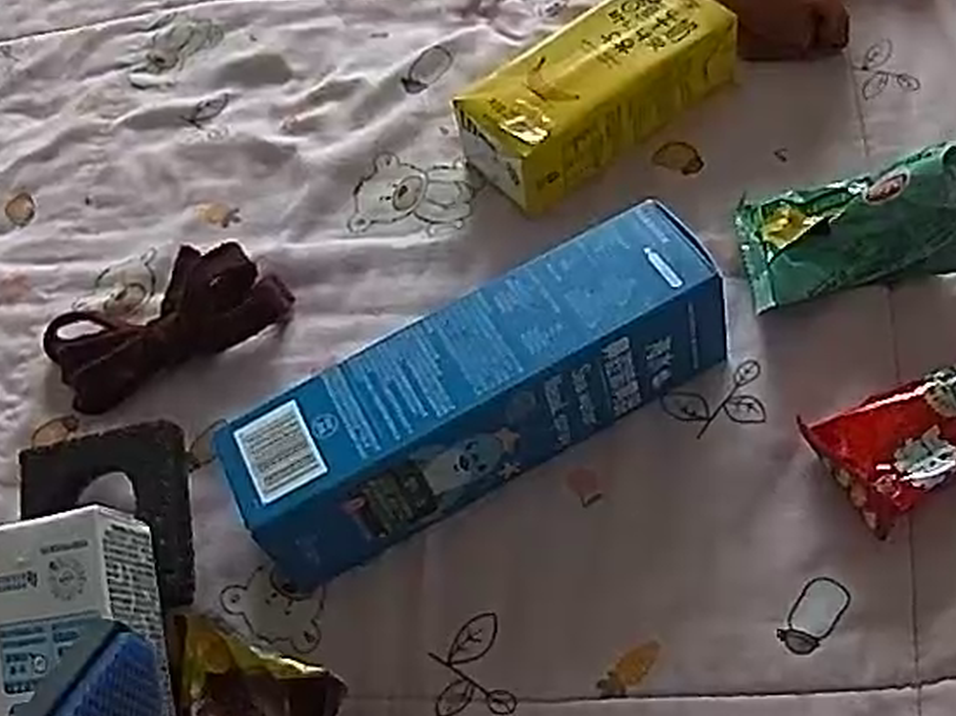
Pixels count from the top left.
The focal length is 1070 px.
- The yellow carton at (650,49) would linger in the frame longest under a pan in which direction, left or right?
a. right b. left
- a
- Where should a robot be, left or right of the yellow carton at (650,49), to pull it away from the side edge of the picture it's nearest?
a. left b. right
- a
